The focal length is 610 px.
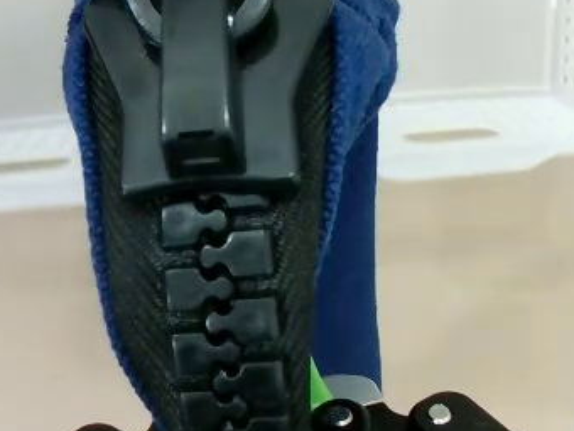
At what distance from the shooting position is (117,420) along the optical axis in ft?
1.35

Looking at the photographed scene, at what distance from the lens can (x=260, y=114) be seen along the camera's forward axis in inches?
2.81

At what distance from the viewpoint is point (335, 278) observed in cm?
14.9

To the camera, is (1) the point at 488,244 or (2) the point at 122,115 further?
(1) the point at 488,244

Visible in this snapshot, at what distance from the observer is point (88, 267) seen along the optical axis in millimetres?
359

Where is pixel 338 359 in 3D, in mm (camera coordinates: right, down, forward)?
(13, 36, 153)

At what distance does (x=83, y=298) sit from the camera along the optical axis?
36.7 cm

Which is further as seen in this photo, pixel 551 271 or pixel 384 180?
pixel 551 271

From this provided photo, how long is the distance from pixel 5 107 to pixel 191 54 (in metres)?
0.28

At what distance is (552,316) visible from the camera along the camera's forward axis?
0.43 meters

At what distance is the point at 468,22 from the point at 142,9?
0.30 metres

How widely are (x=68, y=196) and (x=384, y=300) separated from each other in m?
0.22

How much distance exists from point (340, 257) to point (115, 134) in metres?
0.08

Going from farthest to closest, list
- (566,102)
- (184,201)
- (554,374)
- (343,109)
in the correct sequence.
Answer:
(554,374), (566,102), (343,109), (184,201)

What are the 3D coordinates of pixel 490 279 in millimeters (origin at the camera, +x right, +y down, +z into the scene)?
(141, 45, 409)

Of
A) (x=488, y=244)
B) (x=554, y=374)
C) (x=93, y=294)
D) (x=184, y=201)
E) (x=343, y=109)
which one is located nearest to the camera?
(x=184, y=201)

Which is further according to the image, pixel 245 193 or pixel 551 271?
pixel 551 271

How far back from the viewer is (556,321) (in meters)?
0.44

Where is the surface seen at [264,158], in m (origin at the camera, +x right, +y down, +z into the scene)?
(-0.002, -0.006, 0.068)

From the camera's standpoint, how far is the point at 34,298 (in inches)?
14.27

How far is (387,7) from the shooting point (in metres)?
0.12

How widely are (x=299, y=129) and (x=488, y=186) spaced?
1.084ft

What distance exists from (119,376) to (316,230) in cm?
35.2
